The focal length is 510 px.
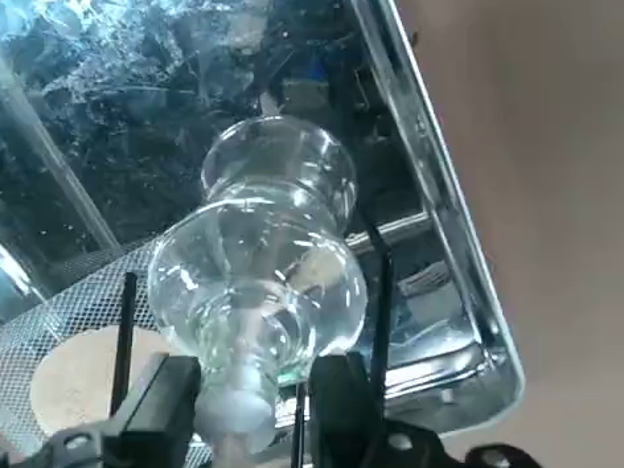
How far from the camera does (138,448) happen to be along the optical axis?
9.8 cm

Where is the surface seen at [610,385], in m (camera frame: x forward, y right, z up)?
(0.256, 0.145, -0.074)

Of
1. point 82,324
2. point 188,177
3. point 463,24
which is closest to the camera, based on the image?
point 463,24

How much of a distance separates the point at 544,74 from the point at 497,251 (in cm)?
7.4

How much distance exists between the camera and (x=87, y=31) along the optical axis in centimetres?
17.5

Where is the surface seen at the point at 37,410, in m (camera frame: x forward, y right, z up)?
(0.240, -0.131, -0.084)

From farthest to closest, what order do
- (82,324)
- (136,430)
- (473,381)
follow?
(473,381) → (82,324) → (136,430)

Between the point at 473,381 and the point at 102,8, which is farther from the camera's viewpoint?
the point at 473,381

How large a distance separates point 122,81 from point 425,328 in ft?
0.552

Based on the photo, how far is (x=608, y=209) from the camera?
0.206 meters

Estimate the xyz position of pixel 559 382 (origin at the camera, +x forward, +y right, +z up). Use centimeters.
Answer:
(25.7, 12.1, -7.3)

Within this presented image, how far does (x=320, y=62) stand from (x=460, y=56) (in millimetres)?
48

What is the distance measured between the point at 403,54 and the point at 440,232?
0.267 feet

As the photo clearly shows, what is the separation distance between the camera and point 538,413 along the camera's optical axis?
269mm

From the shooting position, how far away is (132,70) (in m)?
0.182

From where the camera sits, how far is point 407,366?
25.5 cm

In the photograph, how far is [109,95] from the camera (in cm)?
18.8

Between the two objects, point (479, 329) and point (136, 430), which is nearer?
point (136, 430)

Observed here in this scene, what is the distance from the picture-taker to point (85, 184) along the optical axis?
0.208m

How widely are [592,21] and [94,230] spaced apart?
20.7 cm

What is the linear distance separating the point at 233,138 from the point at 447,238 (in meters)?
0.096

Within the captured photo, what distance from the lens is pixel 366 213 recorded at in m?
0.210

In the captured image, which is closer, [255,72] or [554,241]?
[255,72]
